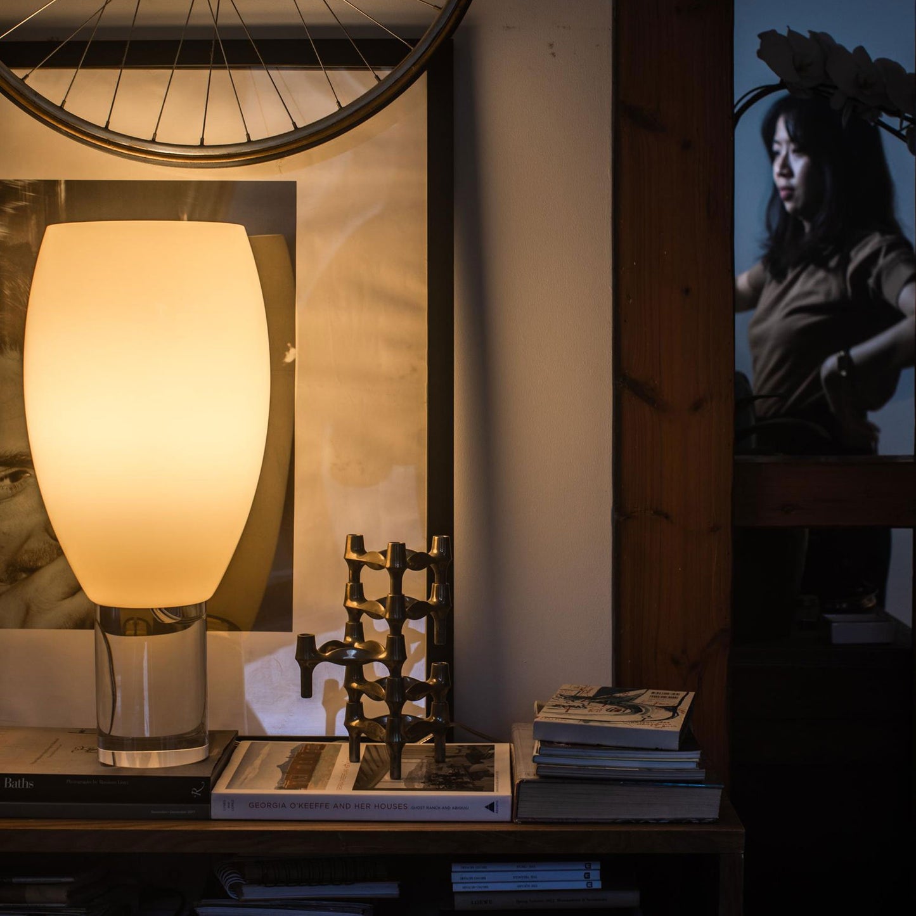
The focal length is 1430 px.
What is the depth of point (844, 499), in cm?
140.8
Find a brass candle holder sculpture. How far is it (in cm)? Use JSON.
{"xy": [391, 650], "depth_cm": 120.5}
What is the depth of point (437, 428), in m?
1.363
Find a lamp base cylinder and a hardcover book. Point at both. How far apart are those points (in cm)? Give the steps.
Lamp base cylinder: pixel (150, 684), depth ~ 118.5 cm
Hardcover book: pixel (362, 784), depth ~ 118.4 cm
Offset across the image ~ 19.4 cm
Depth offset = 118.5 - 118.4 = 0.1 cm
Straight-line distance = sqrt(offset across the image**2 + depth offset**2) = sqrt(19.4**2 + 0.1**2) = 19.4 cm
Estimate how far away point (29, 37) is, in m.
1.370
